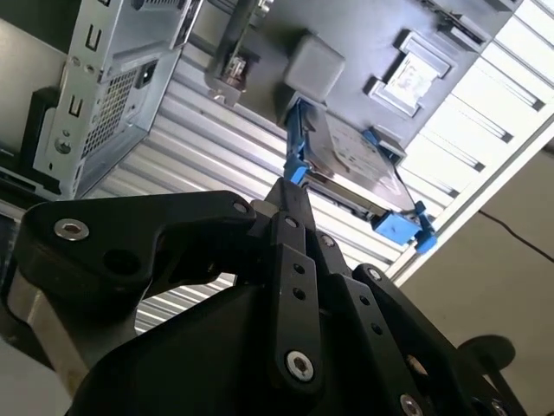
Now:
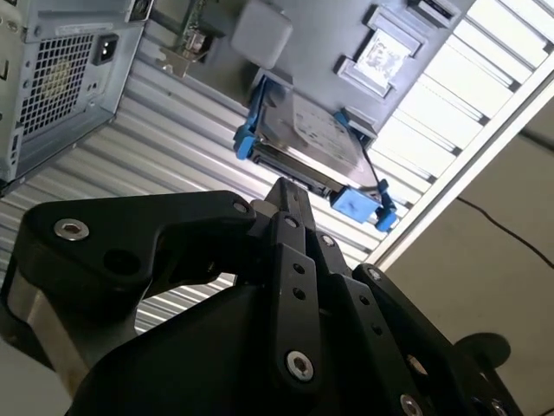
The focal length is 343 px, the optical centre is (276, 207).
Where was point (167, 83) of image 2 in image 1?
[201, 103]
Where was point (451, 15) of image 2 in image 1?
[482, 40]
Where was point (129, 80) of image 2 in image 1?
[164, 99]
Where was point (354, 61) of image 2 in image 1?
[384, 82]
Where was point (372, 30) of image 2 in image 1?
[403, 53]
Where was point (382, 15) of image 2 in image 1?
[413, 39]
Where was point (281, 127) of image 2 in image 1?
[325, 153]
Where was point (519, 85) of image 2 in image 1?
[543, 104]
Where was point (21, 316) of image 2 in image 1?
on the gripper
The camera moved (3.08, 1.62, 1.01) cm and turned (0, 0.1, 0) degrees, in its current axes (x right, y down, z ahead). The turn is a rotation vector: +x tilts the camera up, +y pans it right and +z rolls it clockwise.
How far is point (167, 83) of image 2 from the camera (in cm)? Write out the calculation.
Same point in image 1: (201, 103)
Lens distortion: small
Corrected for the turn = (201, 103) rotated by (0, -0.1, 0) degrees = (200, 103)
Disparity in x = 200 - 167 = 33 px
Pixels from centre = 200 - 276 = -76 px
Depth = (focal length · move right - pixels from centre · move ahead) / disparity = (343 · 3.08 - (-76) · 1.01) / 33 = (1056.44 - (-76.76)) / 33 = 1133.2 / 33 = 34.3 cm
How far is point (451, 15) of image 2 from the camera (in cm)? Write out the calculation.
Same point in image 1: (482, 40)
Lens distortion: small
Corrected for the turn = (482, 40) rotated by (0, -0.1, 0) degrees = (481, 40)
Disparity in x = 481 - 451 = 30 px
Pixels from centre = 481 - 276 = 205 px
Depth = (focal length · move right - pixels from centre · move ahead) / disparity = (343 · 3.08 - 205 · 1.01) / 30 = (1056.44 - 207.05) / 30 = 849.39 / 30 = 28.3 cm
